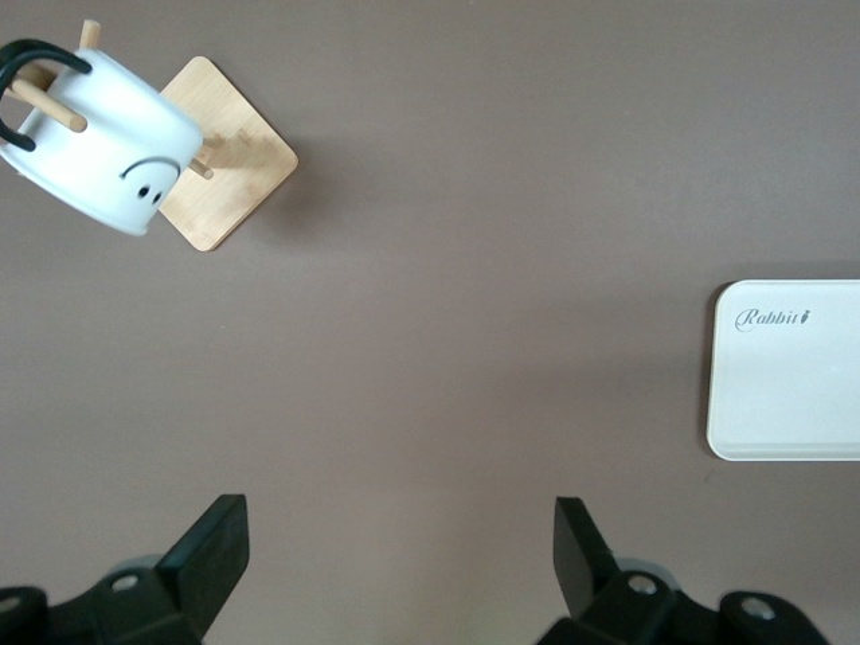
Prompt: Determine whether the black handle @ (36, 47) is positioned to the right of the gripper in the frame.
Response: nope

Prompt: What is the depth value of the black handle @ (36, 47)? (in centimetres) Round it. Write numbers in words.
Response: twenty-nine centimetres

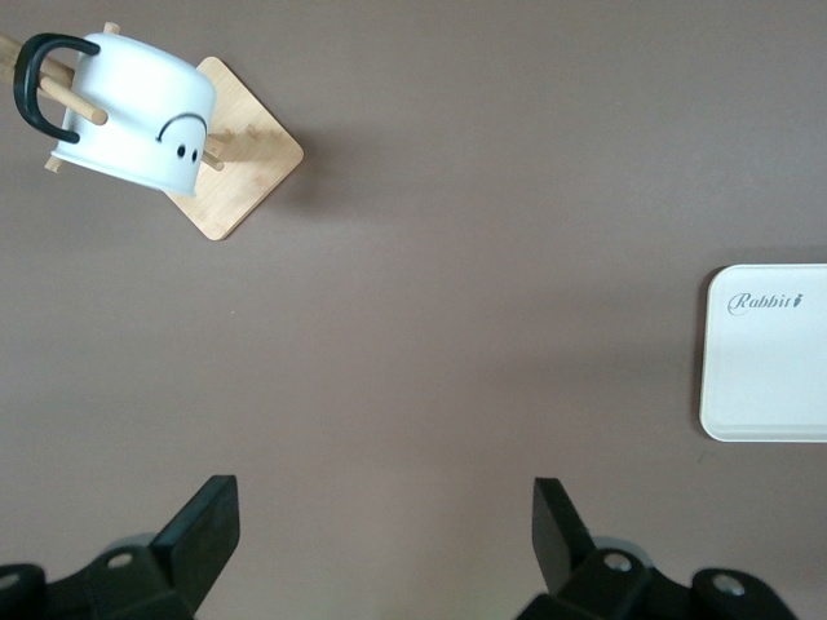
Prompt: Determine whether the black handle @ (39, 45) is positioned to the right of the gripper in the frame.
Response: nope

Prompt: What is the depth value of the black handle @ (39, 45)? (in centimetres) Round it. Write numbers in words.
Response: twenty-nine centimetres

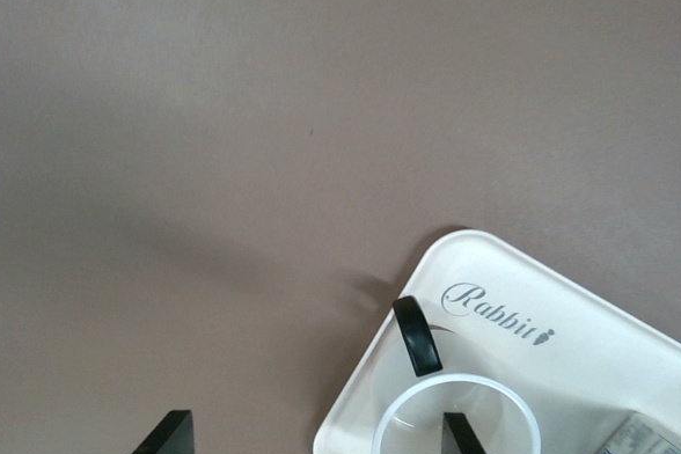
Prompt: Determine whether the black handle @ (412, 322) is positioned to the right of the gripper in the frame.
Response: yep

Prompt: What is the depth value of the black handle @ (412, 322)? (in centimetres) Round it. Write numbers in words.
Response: twenty-five centimetres

